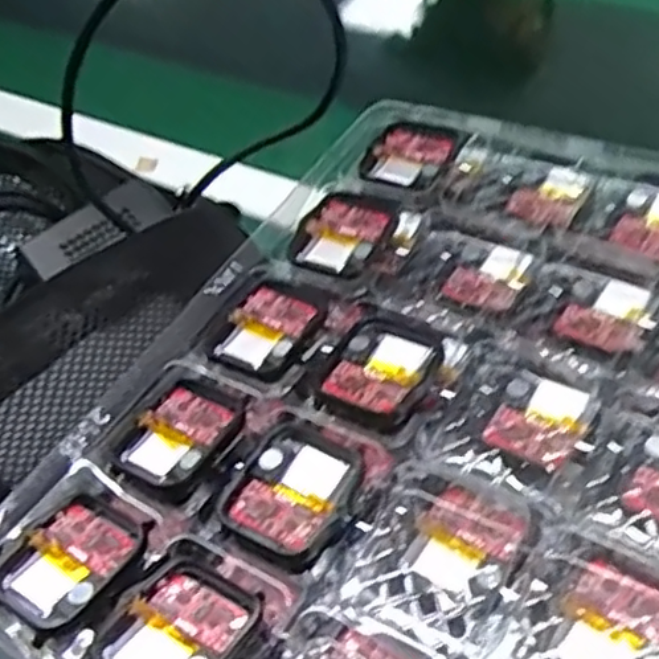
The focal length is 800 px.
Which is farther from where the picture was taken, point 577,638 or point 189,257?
point 189,257

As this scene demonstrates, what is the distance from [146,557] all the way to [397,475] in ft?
0.277

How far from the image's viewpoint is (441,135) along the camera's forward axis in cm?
36.7

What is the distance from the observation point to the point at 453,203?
1.130ft

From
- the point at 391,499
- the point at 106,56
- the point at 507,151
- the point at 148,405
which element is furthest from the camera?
the point at 106,56

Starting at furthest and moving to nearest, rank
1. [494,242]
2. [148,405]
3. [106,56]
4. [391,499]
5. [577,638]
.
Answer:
1. [106,56]
2. [494,242]
3. [148,405]
4. [391,499]
5. [577,638]

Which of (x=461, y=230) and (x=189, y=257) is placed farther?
(x=189, y=257)

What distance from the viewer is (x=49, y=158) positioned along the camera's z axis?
0.477 m

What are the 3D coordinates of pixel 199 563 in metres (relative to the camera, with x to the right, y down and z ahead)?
(-0.041, 0.073, 0.246)

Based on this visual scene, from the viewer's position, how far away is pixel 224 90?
0.754m

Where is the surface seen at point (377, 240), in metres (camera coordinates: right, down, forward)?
(0.020, -0.036, 0.328)

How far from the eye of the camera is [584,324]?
300mm

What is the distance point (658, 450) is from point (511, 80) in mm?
1132

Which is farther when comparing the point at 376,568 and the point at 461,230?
the point at 461,230

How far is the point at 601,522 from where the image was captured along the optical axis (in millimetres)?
240

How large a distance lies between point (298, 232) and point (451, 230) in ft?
0.212

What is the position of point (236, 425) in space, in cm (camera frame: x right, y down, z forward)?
(-3.3, 3.4, 27.8)

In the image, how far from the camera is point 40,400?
0.340m

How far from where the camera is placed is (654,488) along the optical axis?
0.249 meters

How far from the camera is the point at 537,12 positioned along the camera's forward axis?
122.0cm

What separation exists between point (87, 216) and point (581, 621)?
0.953 ft

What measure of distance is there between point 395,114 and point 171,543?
0.223 metres

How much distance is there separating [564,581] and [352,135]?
0.230 m
